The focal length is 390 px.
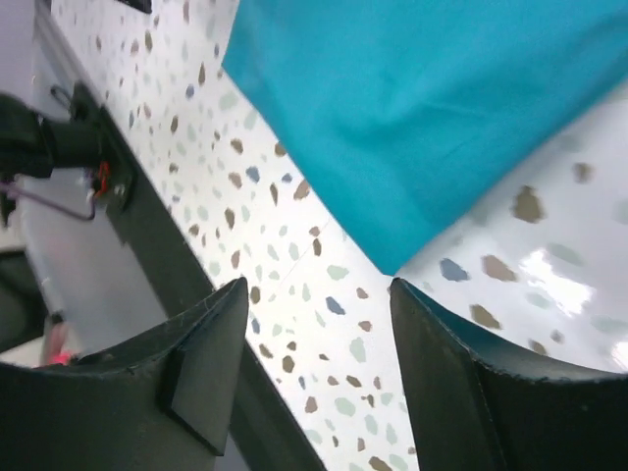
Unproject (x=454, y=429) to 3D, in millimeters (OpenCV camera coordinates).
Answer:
(28, 39, 79)

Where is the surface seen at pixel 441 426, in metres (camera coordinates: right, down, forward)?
(0.028, 0.043, 0.088)

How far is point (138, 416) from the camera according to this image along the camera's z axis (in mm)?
62

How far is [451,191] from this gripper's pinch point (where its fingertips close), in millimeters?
94

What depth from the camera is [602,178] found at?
17.5 cm

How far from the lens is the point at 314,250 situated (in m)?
0.305

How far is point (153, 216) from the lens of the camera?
47.0cm

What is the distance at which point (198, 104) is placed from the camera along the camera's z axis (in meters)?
0.373

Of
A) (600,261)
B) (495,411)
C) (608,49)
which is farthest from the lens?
(600,261)

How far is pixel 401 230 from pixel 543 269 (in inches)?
3.00

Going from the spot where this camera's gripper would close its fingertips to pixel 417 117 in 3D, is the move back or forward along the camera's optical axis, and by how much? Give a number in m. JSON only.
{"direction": "forward", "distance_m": 0.050}

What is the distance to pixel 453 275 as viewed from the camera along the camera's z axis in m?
0.232

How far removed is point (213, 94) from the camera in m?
0.355

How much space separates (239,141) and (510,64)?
235mm

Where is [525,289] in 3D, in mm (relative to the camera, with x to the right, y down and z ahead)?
(109, 26, 206)

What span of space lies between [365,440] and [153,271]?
335mm

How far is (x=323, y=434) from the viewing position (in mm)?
336

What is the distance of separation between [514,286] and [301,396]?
0.218m

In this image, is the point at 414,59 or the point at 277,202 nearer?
the point at 414,59

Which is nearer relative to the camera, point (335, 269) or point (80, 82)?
point (335, 269)

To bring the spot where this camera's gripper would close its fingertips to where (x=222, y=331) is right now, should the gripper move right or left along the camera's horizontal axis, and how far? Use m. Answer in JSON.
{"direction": "left", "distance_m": 0.027}

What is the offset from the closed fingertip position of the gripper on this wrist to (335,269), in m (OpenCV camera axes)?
(0.011, 0.003, 0.144)

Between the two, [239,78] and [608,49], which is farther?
[239,78]

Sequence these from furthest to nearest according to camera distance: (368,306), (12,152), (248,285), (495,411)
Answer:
(12,152) → (248,285) → (368,306) → (495,411)

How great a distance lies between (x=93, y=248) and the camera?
0.625m

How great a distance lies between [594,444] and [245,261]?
339 mm

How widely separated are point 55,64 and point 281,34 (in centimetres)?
54.6
